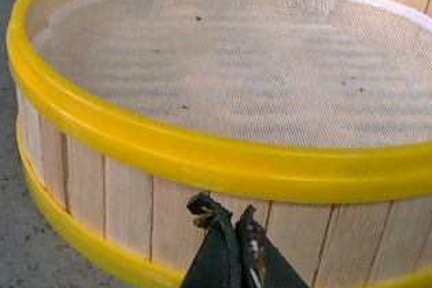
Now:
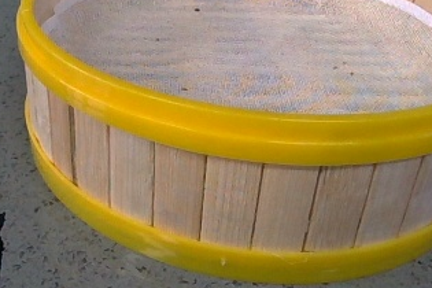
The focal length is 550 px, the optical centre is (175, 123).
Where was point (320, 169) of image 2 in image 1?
[332, 206]
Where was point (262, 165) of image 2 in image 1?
[270, 201]
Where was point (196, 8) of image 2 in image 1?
[198, 17]
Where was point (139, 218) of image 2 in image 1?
[136, 252]
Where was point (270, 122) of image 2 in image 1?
[280, 157]
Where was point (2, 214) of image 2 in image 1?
out of view
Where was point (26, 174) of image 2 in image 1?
[17, 198]
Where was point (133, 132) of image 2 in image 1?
[130, 164]
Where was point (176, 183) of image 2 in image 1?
[176, 218]
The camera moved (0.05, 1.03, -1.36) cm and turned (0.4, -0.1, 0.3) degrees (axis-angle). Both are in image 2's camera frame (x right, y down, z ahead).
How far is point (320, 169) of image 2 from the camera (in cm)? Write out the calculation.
Match in image 1: (332, 206)
Lens distortion: small
With the camera's turn undone = (332, 206) rotated by (-0.4, 0.1, -0.3) degrees = (334, 209)
Disparity in y = 209 - 169 = 40 px
Pixels from centre = 209 - 123 = 86 px
Depth = (focal length * move down - pixels from centre * move ahead) / disparity = (550 * 1.03 - 86 * (-1.36)) / 40 = (566.5 - (-116.96)) / 40 = 683.46 / 40 = 17.1 cm
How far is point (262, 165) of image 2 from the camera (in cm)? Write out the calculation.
Match in image 1: (270, 201)
Lens distortion: small
With the camera's turn undone = (270, 201) rotated by (-0.4, 0.1, -0.3) degrees = (272, 204)
Disparity in y = 204 - 165 = 39 px
Pixels from centre = 204 - 123 = 81 px
Depth = (focal length * move down - pixels from centre * move ahead) / disparity = (550 * 1.03 - 81 * (-1.36)) / 39 = (566.5 - (-110.16)) / 39 = 676.66 / 39 = 17.4 cm
